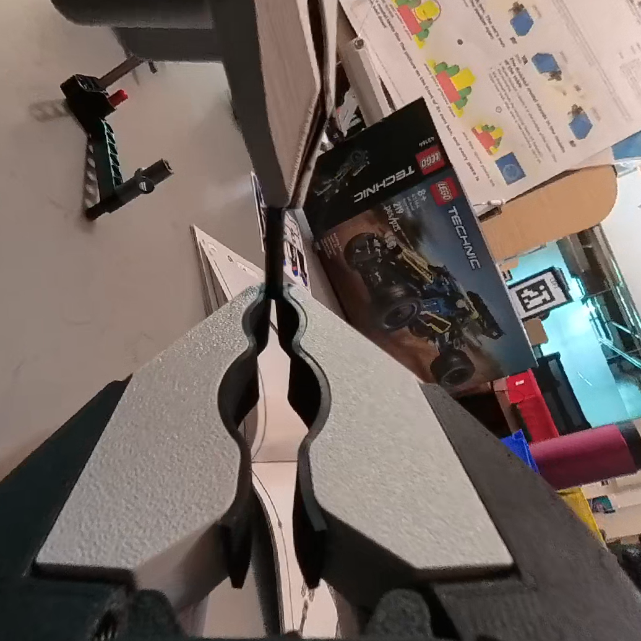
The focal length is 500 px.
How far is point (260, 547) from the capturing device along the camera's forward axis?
0.730 feet

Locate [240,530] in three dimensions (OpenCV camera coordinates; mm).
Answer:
(-12, 32, 73)

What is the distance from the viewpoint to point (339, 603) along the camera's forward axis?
9.85 inches

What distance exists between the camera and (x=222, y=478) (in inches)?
2.91

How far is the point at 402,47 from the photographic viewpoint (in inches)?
22.21

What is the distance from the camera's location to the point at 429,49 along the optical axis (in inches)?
22.42

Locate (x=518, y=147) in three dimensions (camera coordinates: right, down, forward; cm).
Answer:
(21.1, -18.7, 57.4)

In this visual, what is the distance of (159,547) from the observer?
0.06 m

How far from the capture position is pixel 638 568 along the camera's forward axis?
215.6cm

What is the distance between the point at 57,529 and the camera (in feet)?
0.21

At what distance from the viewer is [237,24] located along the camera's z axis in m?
0.10

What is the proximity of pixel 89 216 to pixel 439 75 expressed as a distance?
0.48 m

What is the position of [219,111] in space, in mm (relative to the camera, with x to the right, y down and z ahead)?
(-82, -165, 395)
